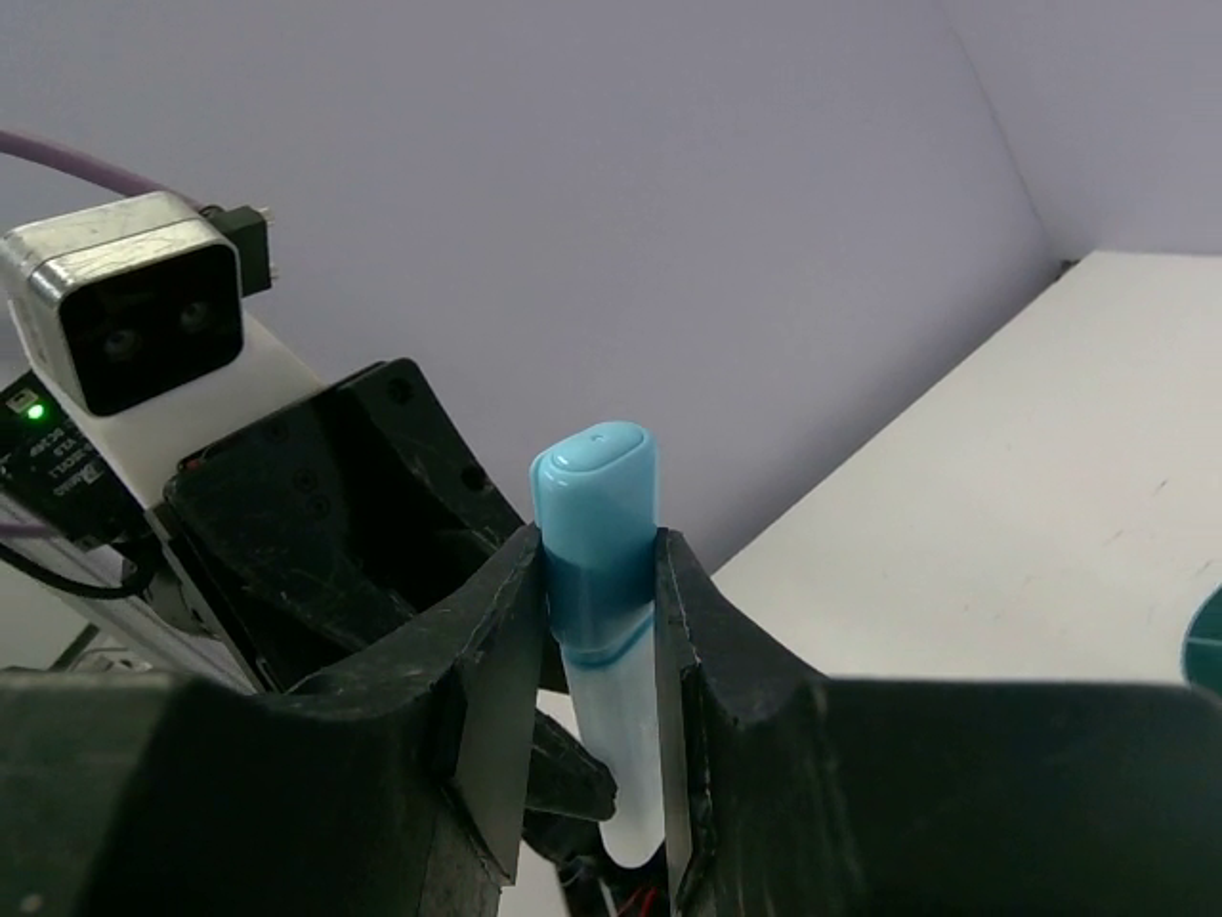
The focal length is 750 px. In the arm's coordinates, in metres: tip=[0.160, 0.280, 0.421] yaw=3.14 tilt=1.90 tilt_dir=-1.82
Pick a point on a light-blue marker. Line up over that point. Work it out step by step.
Light-blue marker: at (596, 478)
Going straight down, the gripper lands: below the picture
Offset right in the picture ≈ 0.014 m
Offset up in the picture ≈ -0.013 m (measured in the arm's xy plane; from this camera angle, the point appears above the landing spot)
Picture right, in the arm's axes = (cos(yaw), sin(yaw)) = (cos(3.14), sin(3.14)) = (-1.000, 0.002)
Picture up, in the arm's axes = (-sin(yaw), cos(yaw)) = (-0.002, -1.000)
Move = offset right × picture right + offset up × picture up = 0.014 × (-1.000, 0.002) + (-0.013) × (-0.002, -1.000) = (-0.014, 0.013) m
Target = tip + move = (0.160, 0.280) + (-0.014, 0.013) = (0.146, 0.293) m
Length of the move = √((-0.014)² + 0.013²) = 0.019 m
Lined up before the move (within 0.02 m)? 0.019 < 0.02, so yes
